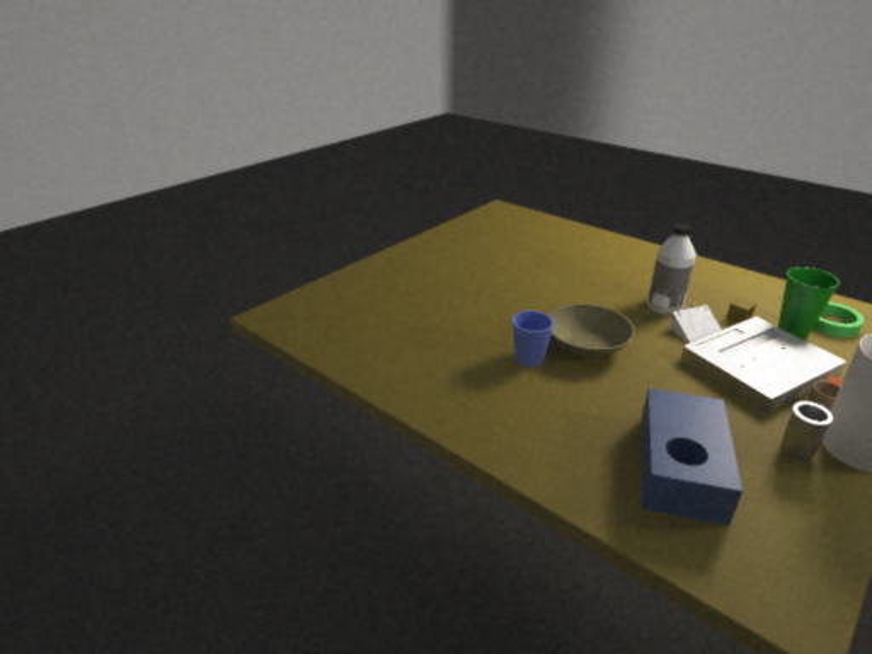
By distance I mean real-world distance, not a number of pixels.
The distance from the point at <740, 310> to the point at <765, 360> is 174 mm.
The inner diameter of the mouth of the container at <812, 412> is 40 mm.
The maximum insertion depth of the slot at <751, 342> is 10 mm.
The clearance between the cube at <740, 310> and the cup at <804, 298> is 45 mm.
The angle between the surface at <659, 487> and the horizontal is 90 deg.
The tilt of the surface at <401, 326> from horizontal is 0 deg.
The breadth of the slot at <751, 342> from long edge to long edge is 27 mm.
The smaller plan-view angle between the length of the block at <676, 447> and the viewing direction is 16 deg.
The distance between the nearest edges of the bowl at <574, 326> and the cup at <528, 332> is 11 mm.
